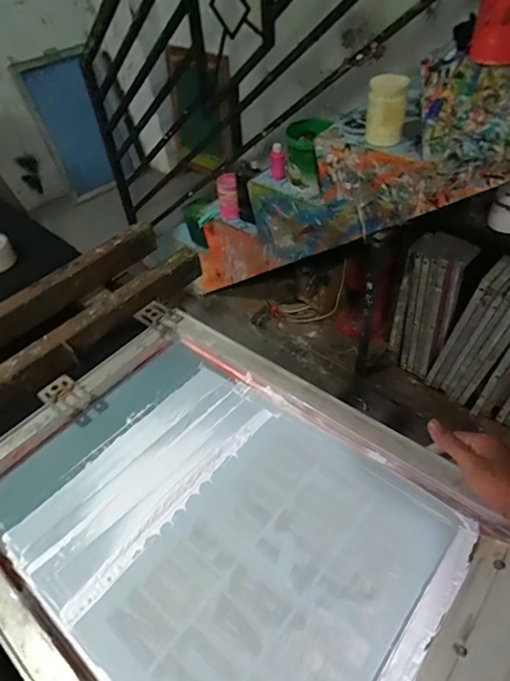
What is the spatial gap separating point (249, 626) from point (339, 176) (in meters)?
1.083

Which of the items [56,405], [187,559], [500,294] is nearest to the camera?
[187,559]

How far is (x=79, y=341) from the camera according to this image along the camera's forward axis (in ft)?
2.617

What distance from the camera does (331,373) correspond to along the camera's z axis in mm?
1906

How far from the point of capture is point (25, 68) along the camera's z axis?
237.1 centimetres

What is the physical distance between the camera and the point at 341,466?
60.6 cm

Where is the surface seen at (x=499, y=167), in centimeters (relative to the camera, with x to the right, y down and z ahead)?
(51.0, -36.1, 96.3)

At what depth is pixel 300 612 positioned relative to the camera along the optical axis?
1.625 ft

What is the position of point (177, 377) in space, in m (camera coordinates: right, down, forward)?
(-0.126, 0.060, 0.755)

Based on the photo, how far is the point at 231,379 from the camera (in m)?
0.742

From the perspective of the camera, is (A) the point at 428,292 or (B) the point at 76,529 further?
(A) the point at 428,292

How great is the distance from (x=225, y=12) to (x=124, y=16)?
1.396 m

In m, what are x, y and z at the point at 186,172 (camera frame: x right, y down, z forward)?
(-0.356, -0.872, 2.435)

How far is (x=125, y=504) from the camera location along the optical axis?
600 millimetres

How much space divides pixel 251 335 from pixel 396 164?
1.133 metres

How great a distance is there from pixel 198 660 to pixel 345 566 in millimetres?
183

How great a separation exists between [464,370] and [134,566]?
1282 millimetres

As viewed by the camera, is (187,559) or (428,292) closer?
(187,559)

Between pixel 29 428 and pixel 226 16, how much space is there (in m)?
1.147

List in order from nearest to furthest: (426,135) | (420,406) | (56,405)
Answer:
(56,405) < (426,135) < (420,406)

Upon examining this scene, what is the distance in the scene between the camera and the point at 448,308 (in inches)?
58.74

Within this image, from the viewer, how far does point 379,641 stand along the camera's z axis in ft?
1.540

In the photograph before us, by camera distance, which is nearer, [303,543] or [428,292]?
[303,543]
